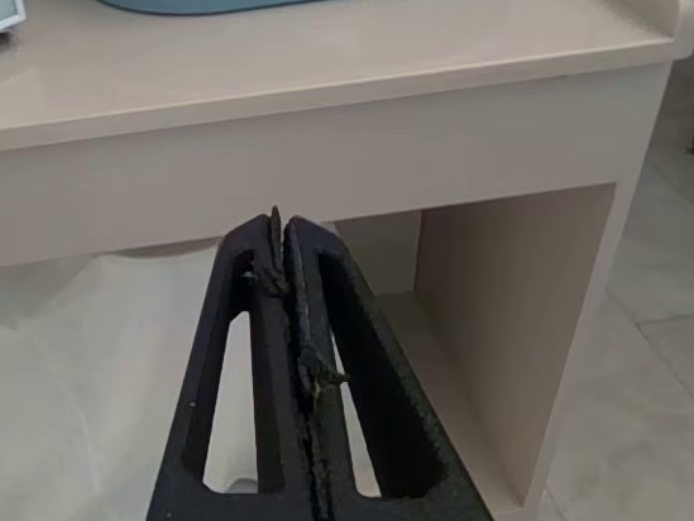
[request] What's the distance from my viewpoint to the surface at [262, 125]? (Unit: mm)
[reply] About 490mm from the camera.
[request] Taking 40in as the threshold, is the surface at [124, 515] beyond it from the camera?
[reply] no
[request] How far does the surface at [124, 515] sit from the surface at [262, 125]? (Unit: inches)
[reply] ~17in
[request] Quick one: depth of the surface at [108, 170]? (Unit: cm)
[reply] The camera is 48cm from the surface at [108, 170].
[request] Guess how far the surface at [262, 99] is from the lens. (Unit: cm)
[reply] Around 47cm.
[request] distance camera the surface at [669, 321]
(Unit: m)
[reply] Roughly 1.60m.
